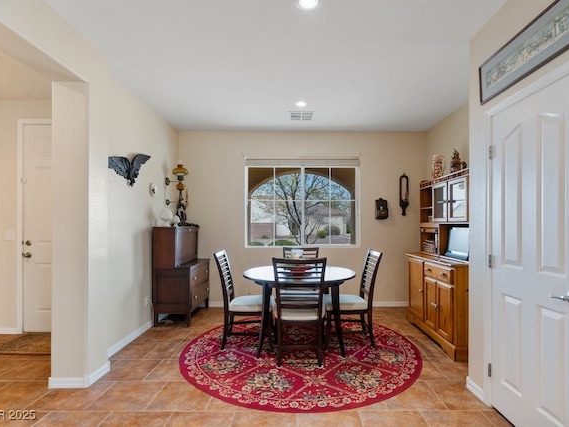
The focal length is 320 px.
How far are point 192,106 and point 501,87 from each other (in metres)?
3.20

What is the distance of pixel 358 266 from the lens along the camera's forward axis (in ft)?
16.1

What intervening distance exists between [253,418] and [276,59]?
276 centimetres

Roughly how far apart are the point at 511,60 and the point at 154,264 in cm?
399

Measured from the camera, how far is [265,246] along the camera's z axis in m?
4.99

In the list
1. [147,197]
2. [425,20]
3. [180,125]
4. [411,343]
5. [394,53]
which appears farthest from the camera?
[180,125]

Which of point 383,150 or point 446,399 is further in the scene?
point 383,150

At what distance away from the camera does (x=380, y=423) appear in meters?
2.05

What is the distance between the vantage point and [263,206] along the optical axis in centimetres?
509

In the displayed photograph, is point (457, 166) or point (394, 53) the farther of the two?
point (457, 166)

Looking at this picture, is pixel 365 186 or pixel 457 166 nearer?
pixel 457 166

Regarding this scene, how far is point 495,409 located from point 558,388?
0.70 m

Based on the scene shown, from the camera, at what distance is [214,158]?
5.01 metres

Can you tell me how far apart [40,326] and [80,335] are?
1808mm

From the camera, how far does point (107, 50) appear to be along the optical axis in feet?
8.98

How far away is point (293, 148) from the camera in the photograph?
4983 mm

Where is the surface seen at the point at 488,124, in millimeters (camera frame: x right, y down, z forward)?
(1440, -628, 2217)

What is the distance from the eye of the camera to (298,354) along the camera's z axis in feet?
10.2

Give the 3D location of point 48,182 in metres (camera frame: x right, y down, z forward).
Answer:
(-2.69, -0.36, 3.82)

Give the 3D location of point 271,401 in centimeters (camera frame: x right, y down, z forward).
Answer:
(-9, 135, 233)

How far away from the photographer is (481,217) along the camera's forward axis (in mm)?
2293

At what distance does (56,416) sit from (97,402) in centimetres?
24

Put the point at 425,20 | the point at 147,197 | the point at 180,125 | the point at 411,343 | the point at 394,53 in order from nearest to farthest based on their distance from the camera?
the point at 425,20 → the point at 394,53 → the point at 411,343 → the point at 147,197 → the point at 180,125
